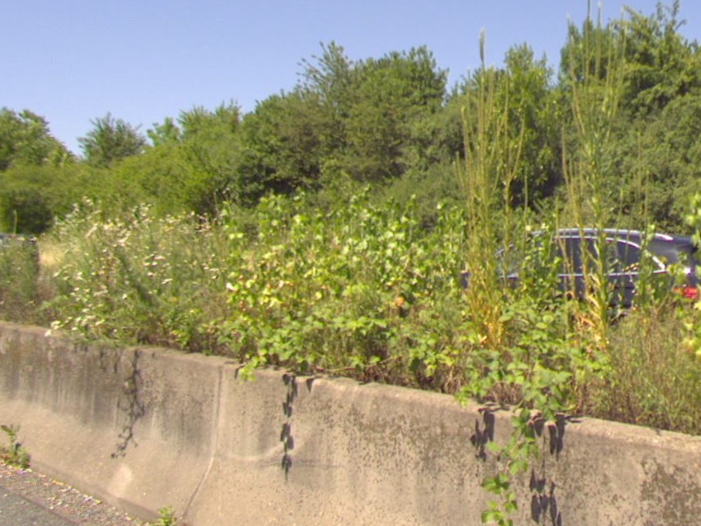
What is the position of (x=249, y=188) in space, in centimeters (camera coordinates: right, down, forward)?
(-542, -410, 4801)

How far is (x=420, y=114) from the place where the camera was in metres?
42.0

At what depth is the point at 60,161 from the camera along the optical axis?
81126 mm

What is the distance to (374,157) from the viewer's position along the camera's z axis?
43604mm

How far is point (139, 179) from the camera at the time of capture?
2438 inches

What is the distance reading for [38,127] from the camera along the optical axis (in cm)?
8640

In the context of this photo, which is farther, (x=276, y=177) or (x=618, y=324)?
(x=276, y=177)

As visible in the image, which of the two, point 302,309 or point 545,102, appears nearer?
point 302,309

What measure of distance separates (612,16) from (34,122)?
8816cm

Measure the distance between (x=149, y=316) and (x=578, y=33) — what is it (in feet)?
10.3

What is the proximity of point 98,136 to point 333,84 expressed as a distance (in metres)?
41.4

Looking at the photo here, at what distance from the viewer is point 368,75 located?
4271 centimetres

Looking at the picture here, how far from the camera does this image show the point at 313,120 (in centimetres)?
4576

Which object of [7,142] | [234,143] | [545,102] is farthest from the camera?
[7,142]

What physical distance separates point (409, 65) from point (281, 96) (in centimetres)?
733

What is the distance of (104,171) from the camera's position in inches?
3048

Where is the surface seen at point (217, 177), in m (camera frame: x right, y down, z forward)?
(-7.64, -5.00, 51.36)

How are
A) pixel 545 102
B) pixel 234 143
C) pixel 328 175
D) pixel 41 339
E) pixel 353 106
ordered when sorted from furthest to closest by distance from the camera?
pixel 234 143, pixel 353 106, pixel 328 175, pixel 545 102, pixel 41 339

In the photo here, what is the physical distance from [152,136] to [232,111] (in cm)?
685

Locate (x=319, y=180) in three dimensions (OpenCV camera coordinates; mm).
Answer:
(-1587, -4438, 46627)

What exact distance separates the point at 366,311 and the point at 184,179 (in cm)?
5125

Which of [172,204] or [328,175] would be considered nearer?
[328,175]

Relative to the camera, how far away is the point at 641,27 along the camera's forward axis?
129 inches
